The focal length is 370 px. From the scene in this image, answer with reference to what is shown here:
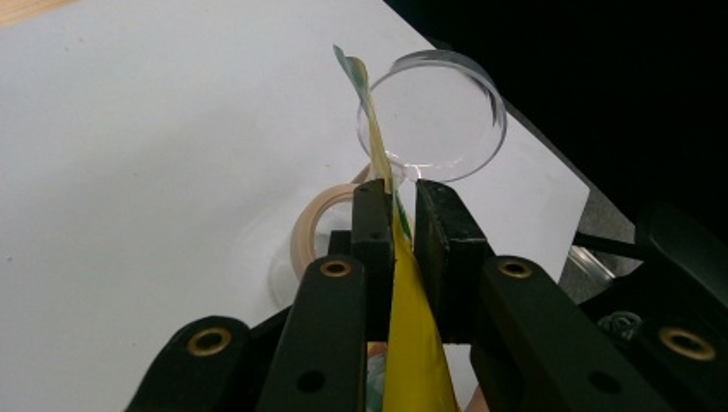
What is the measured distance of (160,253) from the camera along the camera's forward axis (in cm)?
25.8

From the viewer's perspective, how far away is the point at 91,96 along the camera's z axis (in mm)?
281

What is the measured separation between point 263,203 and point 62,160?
0.140 meters

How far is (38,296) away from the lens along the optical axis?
0.224 meters

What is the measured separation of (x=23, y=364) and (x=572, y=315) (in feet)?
0.921

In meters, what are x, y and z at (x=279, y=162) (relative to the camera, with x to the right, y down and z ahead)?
(-0.072, -0.037, 0.320)

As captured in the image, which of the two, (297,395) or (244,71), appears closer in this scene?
(297,395)

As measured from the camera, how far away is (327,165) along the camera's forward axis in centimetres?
33.8

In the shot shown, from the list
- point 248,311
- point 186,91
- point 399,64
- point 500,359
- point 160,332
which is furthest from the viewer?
point 186,91

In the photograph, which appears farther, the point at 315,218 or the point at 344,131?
the point at 344,131

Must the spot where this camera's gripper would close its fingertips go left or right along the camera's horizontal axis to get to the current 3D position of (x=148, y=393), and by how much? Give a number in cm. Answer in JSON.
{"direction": "left", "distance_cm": 4.0}

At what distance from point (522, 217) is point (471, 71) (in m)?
0.276

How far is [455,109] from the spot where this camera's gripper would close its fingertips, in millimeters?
109

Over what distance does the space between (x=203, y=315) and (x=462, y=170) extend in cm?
20.0

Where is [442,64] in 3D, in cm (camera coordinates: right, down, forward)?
(3.8, -6.7, 17.5)

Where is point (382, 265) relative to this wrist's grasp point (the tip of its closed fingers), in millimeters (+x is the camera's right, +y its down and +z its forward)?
(-6, 6, -31)

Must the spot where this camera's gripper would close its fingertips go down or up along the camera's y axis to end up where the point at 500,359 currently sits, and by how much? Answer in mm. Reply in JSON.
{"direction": "down", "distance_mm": 23}

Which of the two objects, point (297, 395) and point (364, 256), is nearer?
point (297, 395)

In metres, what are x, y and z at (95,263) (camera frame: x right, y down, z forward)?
(-0.175, 0.038, 0.241)

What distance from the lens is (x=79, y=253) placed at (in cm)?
24.0

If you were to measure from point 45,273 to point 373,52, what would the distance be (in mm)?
355

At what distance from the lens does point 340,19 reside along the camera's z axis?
0.419 m

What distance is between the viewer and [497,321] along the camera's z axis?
0.220 ft

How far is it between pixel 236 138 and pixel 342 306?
0.920 feet

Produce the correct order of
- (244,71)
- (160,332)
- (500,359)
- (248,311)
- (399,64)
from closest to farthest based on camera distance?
(500,359), (399,64), (160,332), (248,311), (244,71)

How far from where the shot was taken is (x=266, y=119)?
33.2 centimetres

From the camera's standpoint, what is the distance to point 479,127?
19.9 cm
